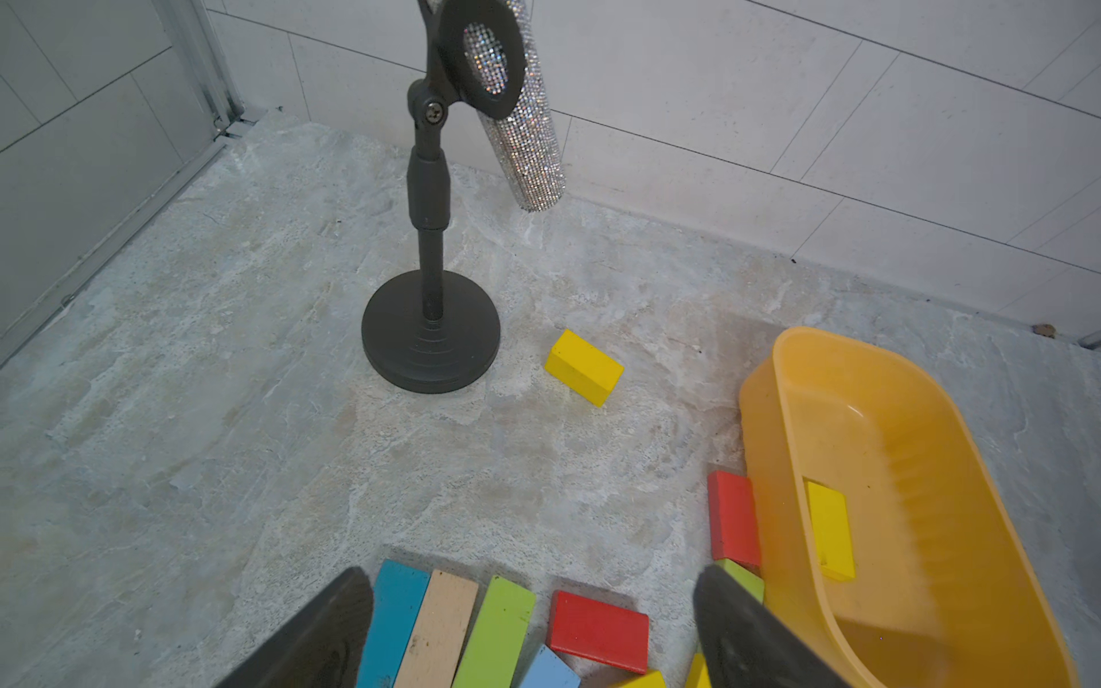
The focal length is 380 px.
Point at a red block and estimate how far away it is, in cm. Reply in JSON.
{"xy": [598, 632], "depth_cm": 22.5}
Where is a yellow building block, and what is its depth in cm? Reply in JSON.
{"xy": [578, 364], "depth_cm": 30.0}
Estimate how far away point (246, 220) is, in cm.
34.2
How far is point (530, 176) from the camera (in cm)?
23.3
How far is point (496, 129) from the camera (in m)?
0.20
